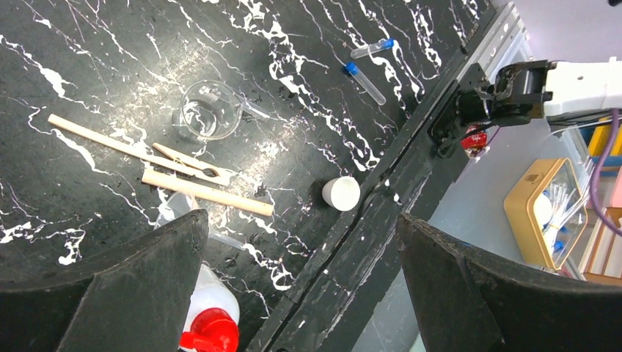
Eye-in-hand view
Query: Could you estimate how far the tiny white cup is from the gripper's fingertips in each direction? Please give signed x, y, z in m, where the axes are x right, y down, z forward.
Result: (0.050, 0.002, 0.265)
Query: What is the position of the wooden clamps in m, measured from the camera along the axes x right, y down, z forward?
Result: (-0.138, -0.012, 0.340)
Query: Starting at the gripper's fingertips, how far do you go along each camera axis (x right, y down, z forward) to get to the red nozzle? Answer in m as x, y, z.
Result: (-0.067, 0.091, 0.089)
